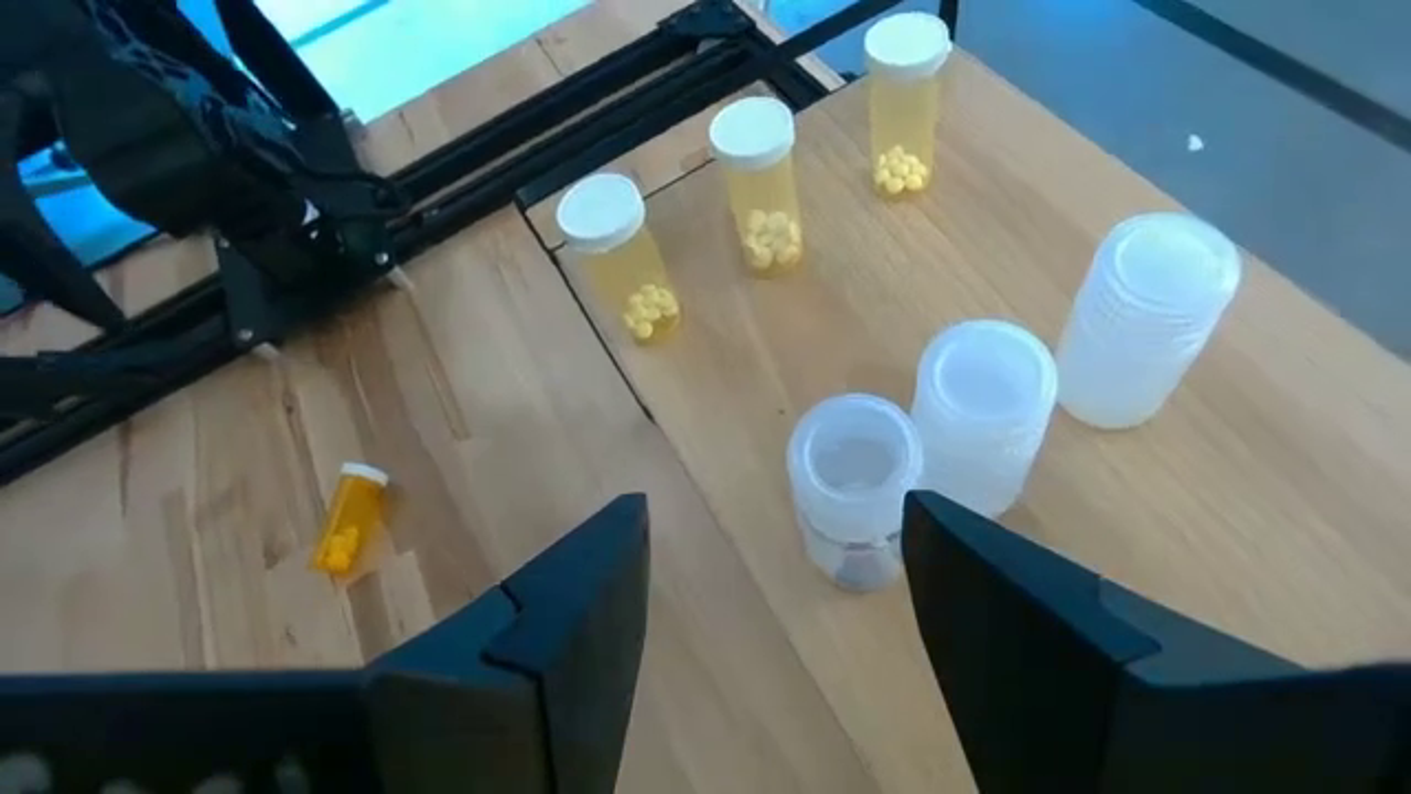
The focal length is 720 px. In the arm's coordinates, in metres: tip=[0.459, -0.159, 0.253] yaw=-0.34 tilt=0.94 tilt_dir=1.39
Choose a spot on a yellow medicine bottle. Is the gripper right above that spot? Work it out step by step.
Yellow medicine bottle: at (609, 239)
Spot straight below the gripper: (840, 668)
Gap right in the image ≈ -0.055 m
Gap up in the image ≈ 0.115 m
Image right, in the arm's axes = (cos(yaw), sin(yaw)) = (cos(-0.34), sin(-0.34)) = (0.943, -0.333)
Image up, in the arm's axes = (-sin(yaw), cos(yaw)) = (0.333, 0.943)
Move = gap right × image right + gap up × image up = -0.055 × (0.943, -0.333) + 0.115 × (0.333, 0.943) = (-0.014, 0.127) m
New position = tip + move = (0.459, -0.159) + (-0.014, 0.127) = (0.445, -0.032) m
Length of the move = √((-0.014)² + 0.127²) = 0.128 m
Lined up (within 0.02 m)? 0.128 ≥ 0.02, so no
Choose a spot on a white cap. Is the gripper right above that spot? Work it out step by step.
White cap: at (752, 124)
Spot straight below the gripper: (840, 668)
Gap right in the image ≈ -0.008 m
Gap up in the image ≈ 0.150 m
Image right, in the arm's axes = (cos(yaw), sin(yaw)) = (cos(-0.34), sin(-0.34)) = (0.943, -0.333)
Image up, in the arm's axes = (-sin(yaw), cos(yaw)) = (0.333, 0.943)
Move = gap right × image right + gap up × image up = -0.008 × (0.943, -0.333) + 0.150 × (0.333, 0.943) = (0.042, 0.144) m
New position = tip + move = (0.459, -0.159) + (0.042, 0.144) = (0.501, -0.015) m
Length of the move = √(0.042² + 0.144²) = 0.150 m
Lined up (within 0.02 m)? 0.150 ≥ 0.02, so no
